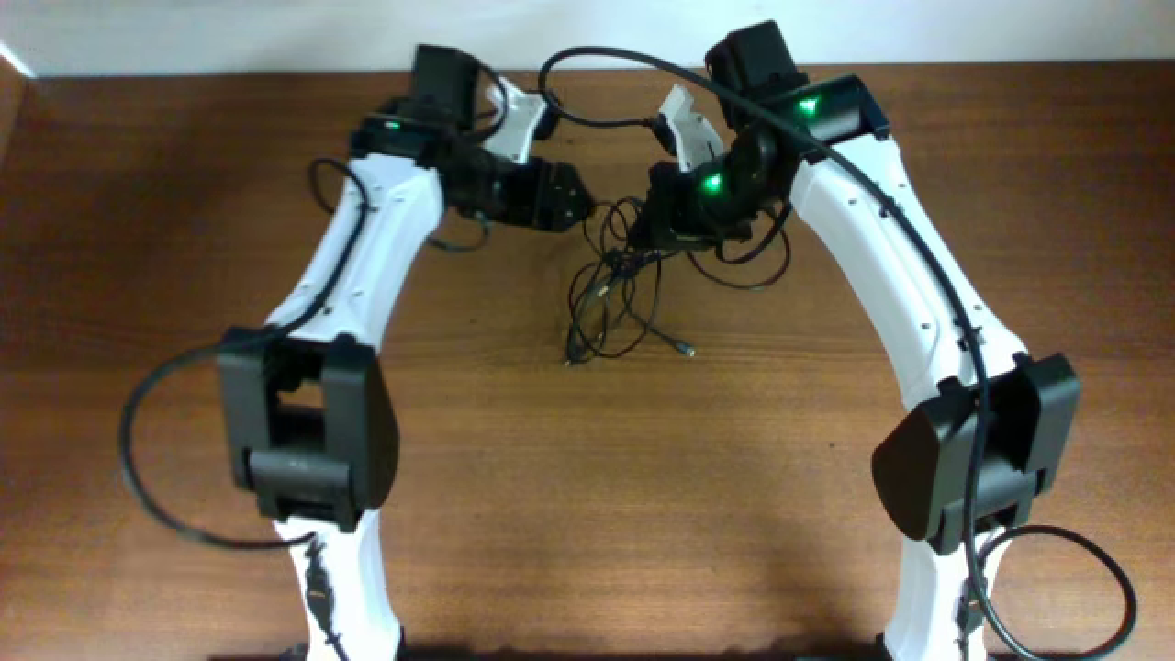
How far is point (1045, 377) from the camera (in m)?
0.472
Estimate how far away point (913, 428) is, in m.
0.487
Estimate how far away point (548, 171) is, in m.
0.773
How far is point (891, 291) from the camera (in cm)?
51.1
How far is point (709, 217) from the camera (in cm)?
70.0
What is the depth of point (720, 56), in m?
0.653
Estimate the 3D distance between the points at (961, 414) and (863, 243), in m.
0.123
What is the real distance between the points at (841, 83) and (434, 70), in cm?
32.6
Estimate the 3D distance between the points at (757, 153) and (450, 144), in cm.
23.4
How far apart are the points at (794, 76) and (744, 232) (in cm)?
15.6
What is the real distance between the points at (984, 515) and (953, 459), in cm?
7.4
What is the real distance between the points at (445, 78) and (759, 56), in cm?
25.4
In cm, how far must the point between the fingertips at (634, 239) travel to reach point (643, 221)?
2.8
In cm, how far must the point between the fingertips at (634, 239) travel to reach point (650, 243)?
3.5
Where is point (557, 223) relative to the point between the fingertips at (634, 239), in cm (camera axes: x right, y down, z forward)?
-7.3, -1.4, -1.5
